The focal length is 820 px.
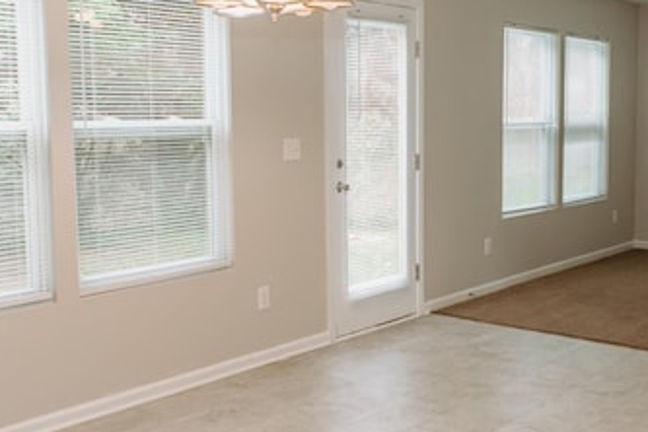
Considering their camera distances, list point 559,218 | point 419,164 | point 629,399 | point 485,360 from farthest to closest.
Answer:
point 559,218 > point 419,164 > point 485,360 > point 629,399

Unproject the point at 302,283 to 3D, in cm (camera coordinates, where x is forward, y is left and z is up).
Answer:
(470, 12, -38)

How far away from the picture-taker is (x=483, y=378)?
13.7 feet

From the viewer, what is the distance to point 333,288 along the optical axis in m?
4.88

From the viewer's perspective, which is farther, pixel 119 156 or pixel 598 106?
pixel 598 106

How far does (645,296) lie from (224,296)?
3.29 m

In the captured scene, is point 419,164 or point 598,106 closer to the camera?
point 419,164

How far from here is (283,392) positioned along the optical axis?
13.3 feet

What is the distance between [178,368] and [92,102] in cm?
135

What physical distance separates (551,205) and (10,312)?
4675 millimetres

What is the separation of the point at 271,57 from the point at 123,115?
92 cm

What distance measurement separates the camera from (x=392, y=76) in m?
5.15

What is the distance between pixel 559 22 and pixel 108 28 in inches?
166

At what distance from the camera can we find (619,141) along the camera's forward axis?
7.74m

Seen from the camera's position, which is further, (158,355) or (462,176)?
(462,176)

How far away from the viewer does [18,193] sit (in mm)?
3528

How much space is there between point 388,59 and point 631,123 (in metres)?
3.85

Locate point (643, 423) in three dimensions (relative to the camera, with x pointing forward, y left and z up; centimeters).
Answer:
(351, -139, -90)

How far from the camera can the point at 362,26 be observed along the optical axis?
4.90 m

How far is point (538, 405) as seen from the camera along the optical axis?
3.76 m

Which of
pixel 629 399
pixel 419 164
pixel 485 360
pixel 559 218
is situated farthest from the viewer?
pixel 559 218

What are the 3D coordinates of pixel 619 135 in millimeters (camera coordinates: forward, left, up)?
(7724, -2854, 778)

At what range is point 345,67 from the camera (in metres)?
4.79
